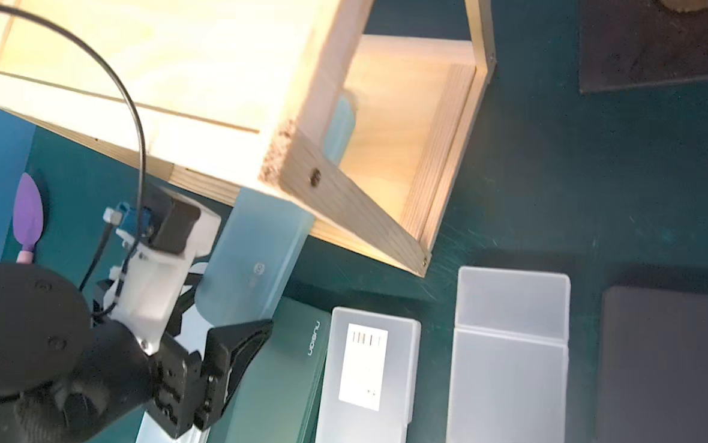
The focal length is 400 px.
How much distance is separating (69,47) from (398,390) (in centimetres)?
30.3

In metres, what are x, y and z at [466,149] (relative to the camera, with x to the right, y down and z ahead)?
(0.091, -0.054, 0.354)

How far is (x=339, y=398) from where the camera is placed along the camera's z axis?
1.033ft

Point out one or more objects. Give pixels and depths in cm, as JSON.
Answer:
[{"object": "top board", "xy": [169, 17], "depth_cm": 19.9}]

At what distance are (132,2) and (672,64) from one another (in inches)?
13.95

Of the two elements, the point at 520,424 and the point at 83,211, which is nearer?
the point at 520,424

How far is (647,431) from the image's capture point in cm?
25.1

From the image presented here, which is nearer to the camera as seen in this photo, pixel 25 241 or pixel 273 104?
pixel 273 104

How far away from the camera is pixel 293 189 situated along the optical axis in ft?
0.467

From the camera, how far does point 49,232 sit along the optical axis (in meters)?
0.545

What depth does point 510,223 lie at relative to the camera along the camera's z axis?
0.327 metres

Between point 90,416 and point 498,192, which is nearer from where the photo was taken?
point 90,416

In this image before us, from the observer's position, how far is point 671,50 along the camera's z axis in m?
0.318

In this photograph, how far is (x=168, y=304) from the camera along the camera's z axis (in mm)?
238

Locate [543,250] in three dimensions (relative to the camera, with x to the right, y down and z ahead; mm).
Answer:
(137, 21, 314)

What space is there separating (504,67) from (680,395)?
24.9 centimetres

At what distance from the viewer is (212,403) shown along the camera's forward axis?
0.258 m

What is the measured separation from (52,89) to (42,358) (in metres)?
0.155
